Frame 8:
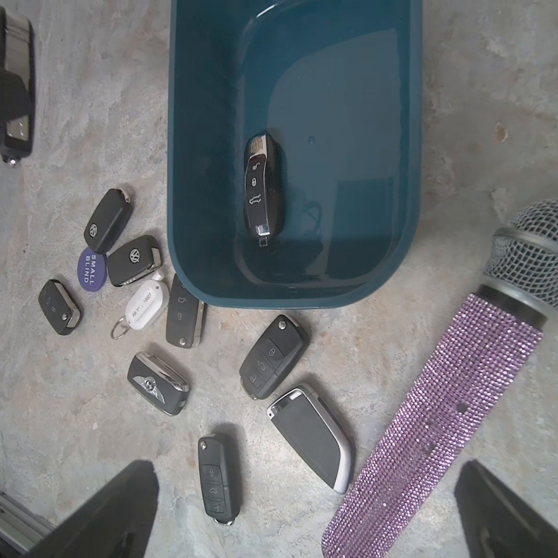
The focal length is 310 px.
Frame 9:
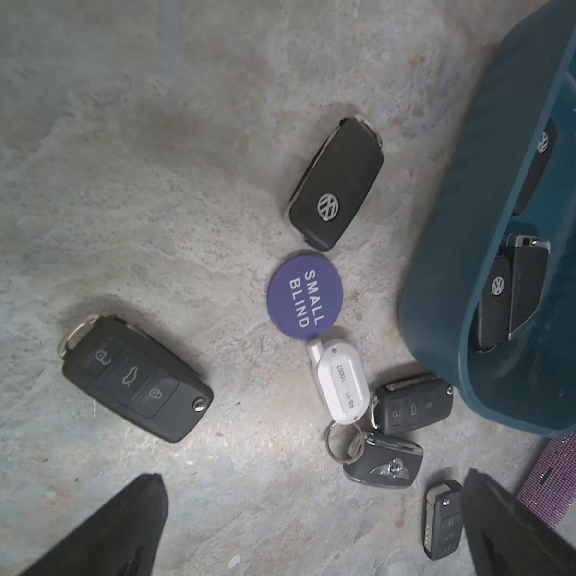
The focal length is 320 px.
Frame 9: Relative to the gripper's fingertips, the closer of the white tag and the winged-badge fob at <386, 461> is the white tag.
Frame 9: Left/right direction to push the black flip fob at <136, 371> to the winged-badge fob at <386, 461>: right.
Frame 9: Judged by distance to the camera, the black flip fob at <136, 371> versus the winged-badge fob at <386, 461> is closer.
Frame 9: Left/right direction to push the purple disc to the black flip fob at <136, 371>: left.
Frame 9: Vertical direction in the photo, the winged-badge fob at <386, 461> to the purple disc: up.
